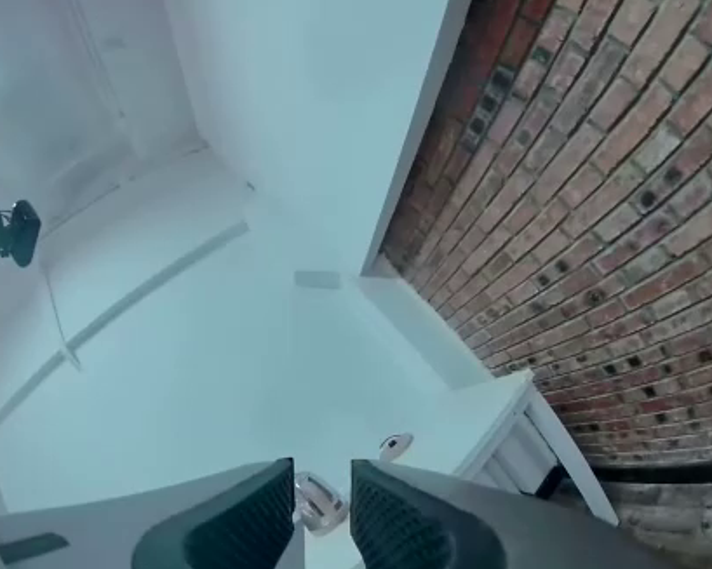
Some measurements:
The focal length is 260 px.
Is it the case that the surface at (120, 387) lies farther from the camera than the distant kettle at (315, 500)? True or false?
true
Range to the surface at (310, 159) (cm)? Number only.
94.9
Report the depth value at the surface at (214, 390). Give it in cm. Number only.
93.9
Let me check the distance from the distant kettle at (315, 500) to the surface at (120, 387). Give it in cm. Number only.
101.9
Camera-to-surface at (544, 366) range (cm)? Number only.
79.2
